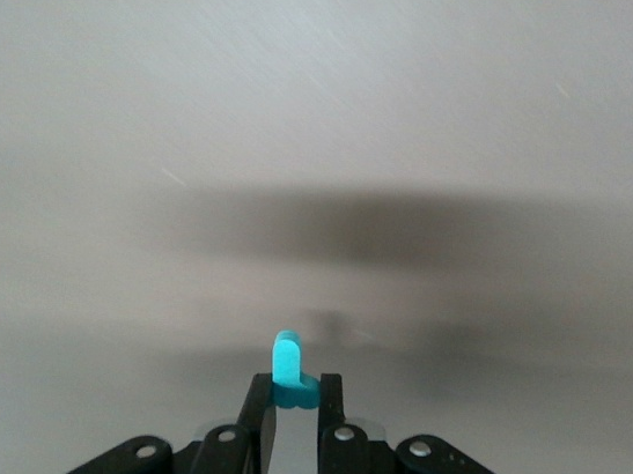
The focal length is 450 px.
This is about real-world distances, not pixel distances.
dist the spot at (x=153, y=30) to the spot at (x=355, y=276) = 0.129 metres
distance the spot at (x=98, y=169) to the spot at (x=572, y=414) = 0.240 metres
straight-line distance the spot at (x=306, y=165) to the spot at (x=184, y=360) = 0.107 metres
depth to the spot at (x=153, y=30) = 0.174 metres
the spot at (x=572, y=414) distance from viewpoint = 0.207 metres
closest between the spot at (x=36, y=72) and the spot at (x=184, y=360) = the spot at (x=36, y=72)
